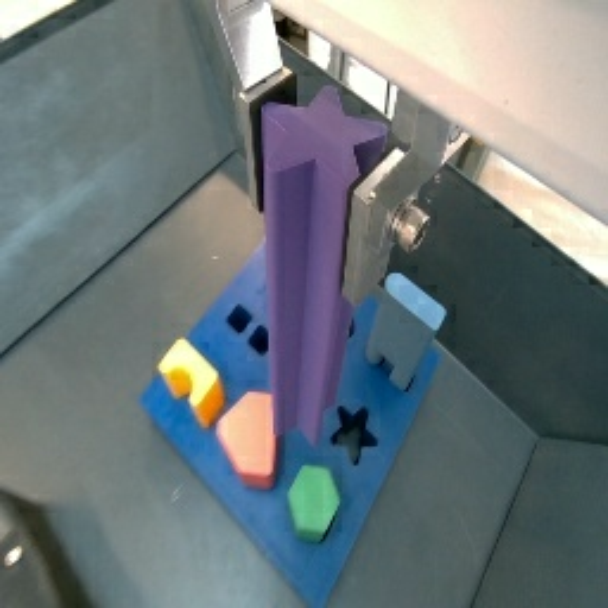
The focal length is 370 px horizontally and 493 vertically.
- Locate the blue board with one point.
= (383, 426)
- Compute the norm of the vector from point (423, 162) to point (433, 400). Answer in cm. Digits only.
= 36.8
